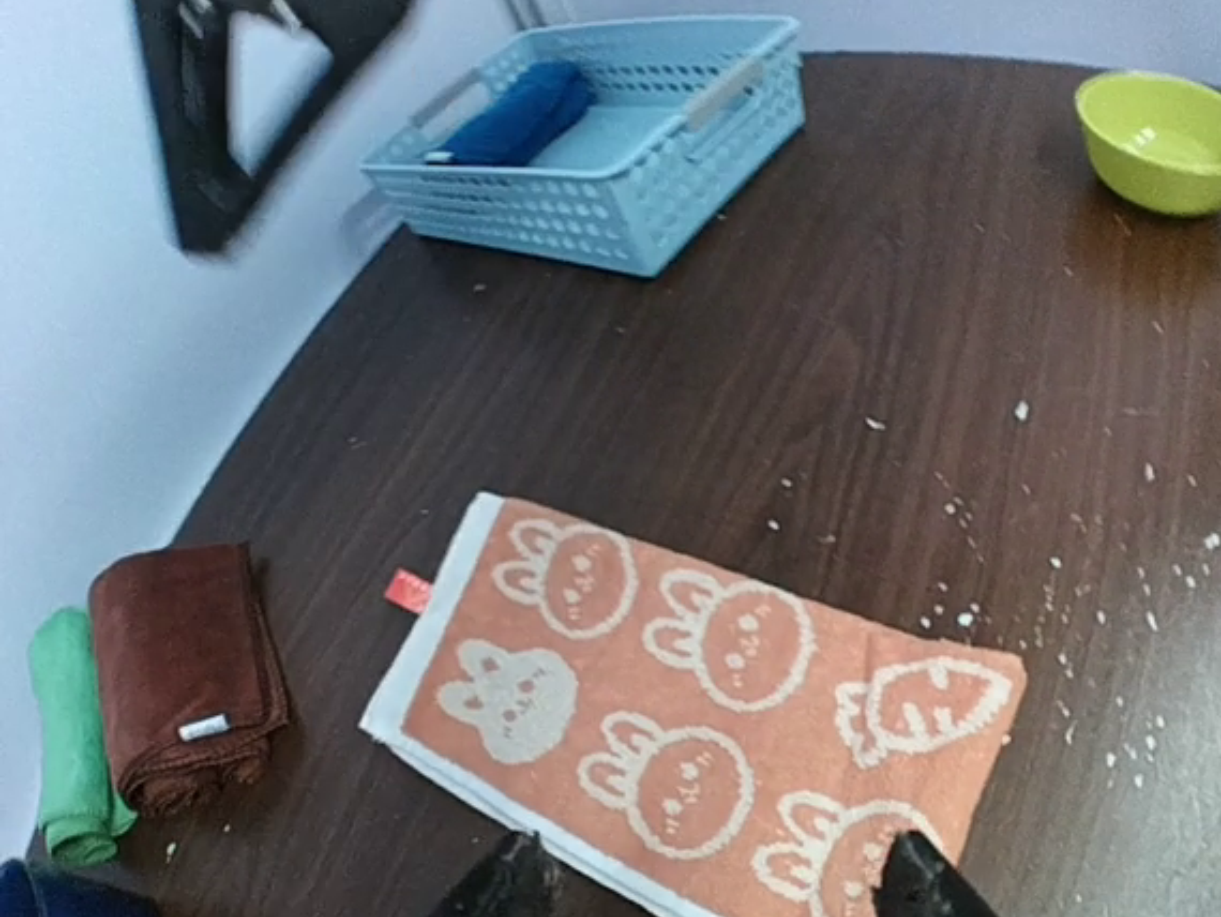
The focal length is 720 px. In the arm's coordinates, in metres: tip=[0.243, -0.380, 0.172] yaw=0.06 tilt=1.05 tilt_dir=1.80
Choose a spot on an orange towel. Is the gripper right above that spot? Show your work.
Orange towel: at (716, 742)
Going straight down, the gripper lands at: (834, 904)
Error right in the picture ≈ -0.040 m
Error up in the picture ≈ 0.062 m
Picture right, in the arm's axes = (cos(yaw), sin(yaw)) = (cos(0.06), sin(0.06)) = (0.998, 0.060)
Picture up, in the arm's axes = (-sin(yaw), cos(yaw)) = (-0.060, 0.998)
Move = error right × picture right + error up × picture up = -0.040 × (0.998, 0.060) + 0.062 × (-0.060, 0.998) = (-0.044, 0.059) m
New position = tip + move = (0.243, -0.380) + (-0.044, 0.059) = (0.199, -0.321) m
Distance to move = √((-0.044)² + 0.059²) = 0.074 m
Lined up (within 0.02 m)? 0.074 ≥ 0.02, so no
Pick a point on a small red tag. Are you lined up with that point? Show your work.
Small red tag: at (408, 592)
Going straight down, the gripper lands at: (834, 904)
Error right in the picture ≈ -0.200 m
Error up in the picture ≈ 0.143 m
Picture right, in the arm's axes = (cos(yaw), sin(yaw)) = (cos(0.06), sin(0.06)) = (0.998, 0.060)
Picture up, in the arm's axes = (-sin(yaw), cos(yaw)) = (-0.060, 0.998)
Move = error right × picture right + error up × picture up = -0.200 × (0.998, 0.060) + 0.143 × (-0.060, 0.998) = (-0.208, 0.131) m
New position = tip + move = (0.243, -0.380) + (-0.208, 0.131) = (0.035, -0.249) m
Distance to move = √((-0.208)² + 0.131²) = 0.246 m
Lined up (within 0.02 m)? 0.246 ≥ 0.02, so no
